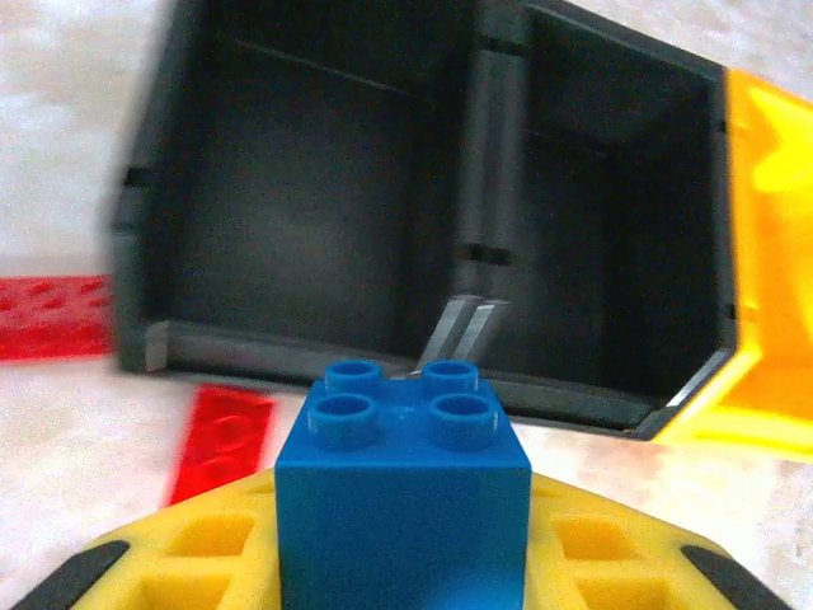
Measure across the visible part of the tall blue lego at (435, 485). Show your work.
True size ~ 3.0 cm
Opposite edges: (276, 485), (530, 485)
Size in pixels = 530 - 276 = 254 px
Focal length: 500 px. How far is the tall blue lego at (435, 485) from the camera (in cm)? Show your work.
Depth = focal length * true size / size in pixels = 500 * 3.0 / 254 = 5.9 cm
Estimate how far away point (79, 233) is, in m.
0.211
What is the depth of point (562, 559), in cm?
6.0
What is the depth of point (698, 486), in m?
0.284
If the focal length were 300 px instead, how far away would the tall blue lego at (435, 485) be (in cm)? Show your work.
Depth = focal length * true size / size in pixels = 300 * 3.0 / 254 = 3.5 cm
